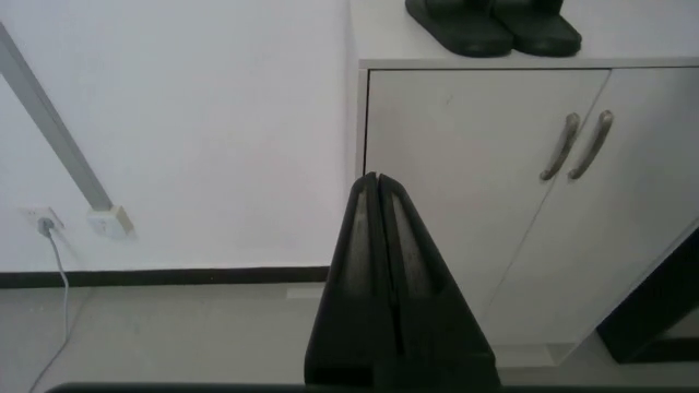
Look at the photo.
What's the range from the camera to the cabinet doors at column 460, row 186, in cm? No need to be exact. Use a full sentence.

In this image, the depth of the cabinet doors at column 460, row 186 is roughly 39 centimeters.

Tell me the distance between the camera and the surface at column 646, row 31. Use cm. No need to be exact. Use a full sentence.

The surface at column 646, row 31 lies at roughly 36 centimeters from the camera.

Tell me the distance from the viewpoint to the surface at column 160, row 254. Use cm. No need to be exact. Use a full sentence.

Looking through the camera, the surface at column 160, row 254 is about 79 centimeters away.

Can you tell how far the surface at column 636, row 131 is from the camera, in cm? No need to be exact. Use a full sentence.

By my estimate, the surface at column 636, row 131 is 36 centimeters from the camera.

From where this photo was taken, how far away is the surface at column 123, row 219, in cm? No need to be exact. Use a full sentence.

From the lens, the surface at column 123, row 219 is about 70 centimeters away.

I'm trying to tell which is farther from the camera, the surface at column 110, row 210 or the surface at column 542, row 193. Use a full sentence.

Depth comparison of the surface at column 110, row 210 and the surface at column 542, row 193: the farther is the surface at column 110, row 210.

